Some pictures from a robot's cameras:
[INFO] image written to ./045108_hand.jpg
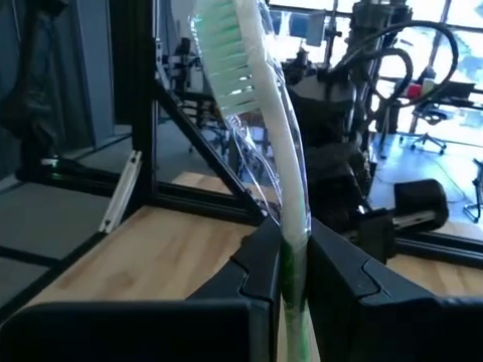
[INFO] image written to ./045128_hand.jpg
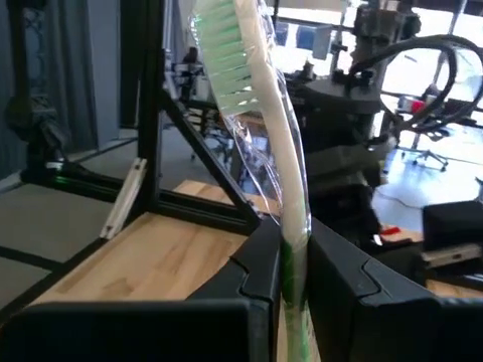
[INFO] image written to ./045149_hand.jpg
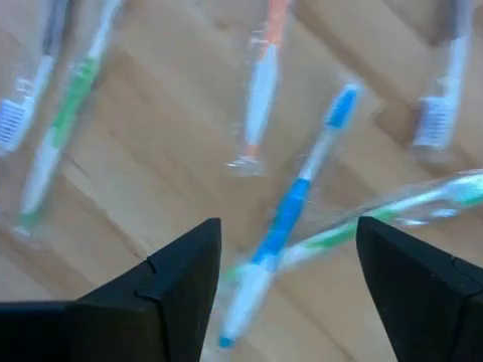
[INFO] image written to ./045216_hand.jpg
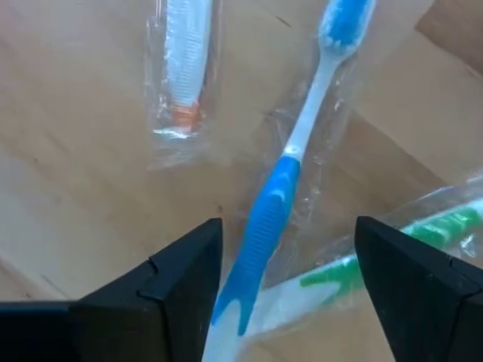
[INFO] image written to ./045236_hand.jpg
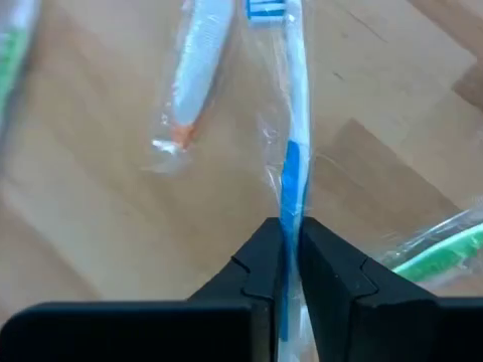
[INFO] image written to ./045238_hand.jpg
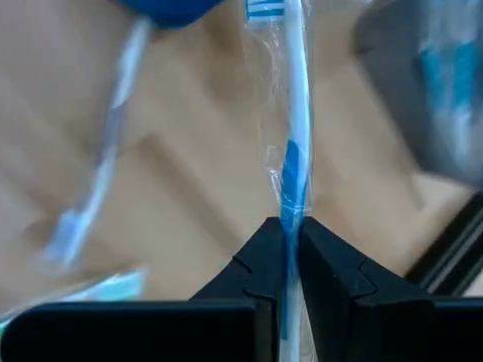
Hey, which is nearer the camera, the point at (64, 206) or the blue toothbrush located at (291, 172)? The blue toothbrush located at (291, 172).
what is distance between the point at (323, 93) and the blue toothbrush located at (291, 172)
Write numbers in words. Twenty centimetres.
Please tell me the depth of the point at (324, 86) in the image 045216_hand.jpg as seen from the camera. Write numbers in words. Ten centimetres.
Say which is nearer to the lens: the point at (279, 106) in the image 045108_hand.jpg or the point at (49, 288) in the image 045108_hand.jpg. The point at (279, 106) in the image 045108_hand.jpg.
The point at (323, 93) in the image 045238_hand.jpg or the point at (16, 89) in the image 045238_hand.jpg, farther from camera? The point at (323, 93) in the image 045238_hand.jpg.
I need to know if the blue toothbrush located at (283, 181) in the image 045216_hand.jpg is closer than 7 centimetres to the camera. No.
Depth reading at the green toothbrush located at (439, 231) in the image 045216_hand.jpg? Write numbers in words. Ten centimetres.
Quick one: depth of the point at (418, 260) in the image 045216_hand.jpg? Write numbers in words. Seven centimetres.
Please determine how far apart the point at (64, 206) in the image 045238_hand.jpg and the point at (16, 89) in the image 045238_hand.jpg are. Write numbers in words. Seven centimetres.
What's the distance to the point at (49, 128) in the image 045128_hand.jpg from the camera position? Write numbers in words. Sixty-eight centimetres.
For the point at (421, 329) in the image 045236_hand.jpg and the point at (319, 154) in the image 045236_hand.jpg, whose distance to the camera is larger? The point at (319, 154) in the image 045236_hand.jpg.
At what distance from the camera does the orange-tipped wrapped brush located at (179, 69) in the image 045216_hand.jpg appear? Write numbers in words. Eleven centimetres.
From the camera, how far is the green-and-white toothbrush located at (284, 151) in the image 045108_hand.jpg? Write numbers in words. Eight centimetres.
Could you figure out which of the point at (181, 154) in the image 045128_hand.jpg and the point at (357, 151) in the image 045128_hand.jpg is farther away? The point at (181, 154) in the image 045128_hand.jpg.
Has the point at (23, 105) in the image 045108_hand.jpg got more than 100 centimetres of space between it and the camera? No.
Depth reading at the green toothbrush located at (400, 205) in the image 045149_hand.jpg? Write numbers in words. Twenty centimetres.
